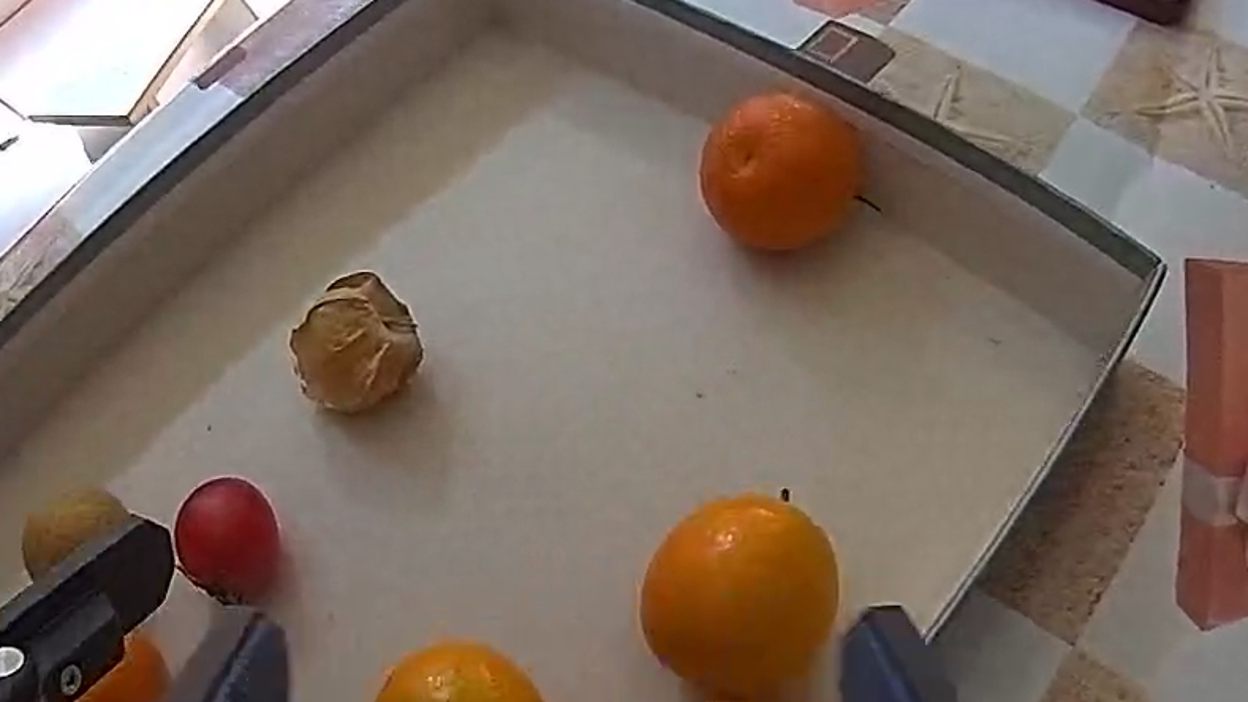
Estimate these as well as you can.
- Scanning the photo from its right edge to its left, does the centre come before or after the round red tomato at [222, 530]?
= before
- If the wrist camera rolled 180 degrees about its lens axis, on which side of the orange at [775, 158] would the round red tomato at [222, 530] appear, right or left?
= right
